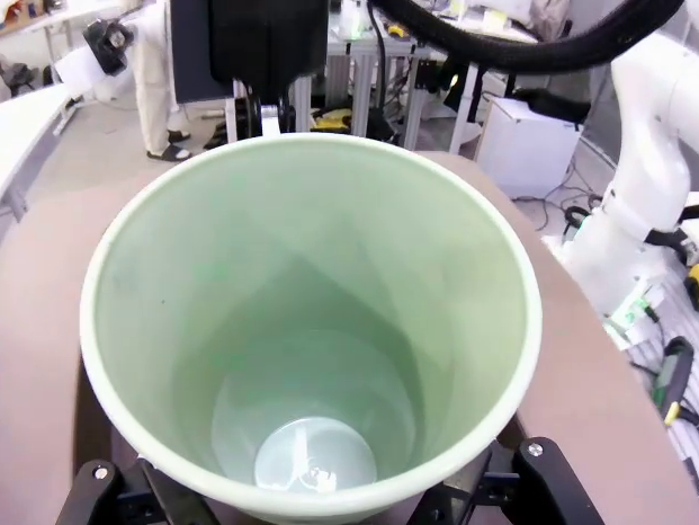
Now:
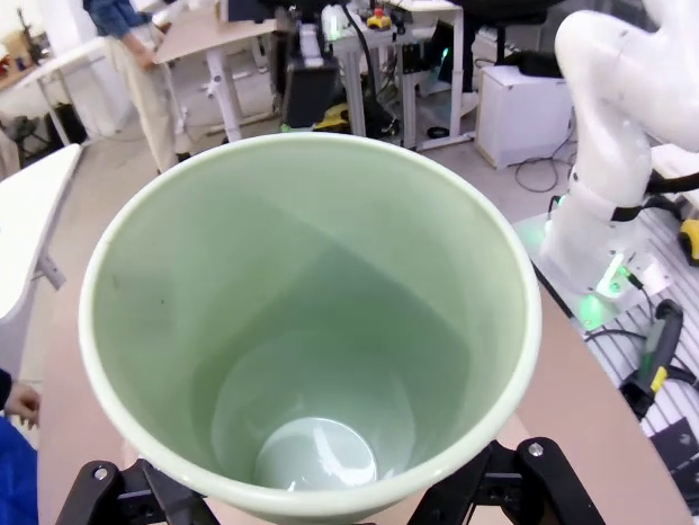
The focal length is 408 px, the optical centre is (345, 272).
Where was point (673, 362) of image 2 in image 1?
[681, 401]
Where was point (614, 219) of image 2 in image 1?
[646, 241]
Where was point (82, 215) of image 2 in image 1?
[61, 174]
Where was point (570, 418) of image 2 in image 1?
[615, 437]
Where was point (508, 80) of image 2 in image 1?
[516, 113]
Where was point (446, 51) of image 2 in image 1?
[456, 77]
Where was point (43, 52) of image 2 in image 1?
[56, 3]
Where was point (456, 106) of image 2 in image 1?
[458, 132]
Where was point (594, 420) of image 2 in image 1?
[638, 442]
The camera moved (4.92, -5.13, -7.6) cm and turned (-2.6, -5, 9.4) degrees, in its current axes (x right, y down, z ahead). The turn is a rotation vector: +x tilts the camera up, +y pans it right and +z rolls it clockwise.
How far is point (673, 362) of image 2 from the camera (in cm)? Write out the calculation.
Same point in image 1: (681, 401)
Lens distortion: too large to triangulate
Depth by eye: about 46.5 cm
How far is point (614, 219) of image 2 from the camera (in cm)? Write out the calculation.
Same point in image 1: (646, 241)
Lens distortion: too large to triangulate
Depth by eye: about 46.0 cm
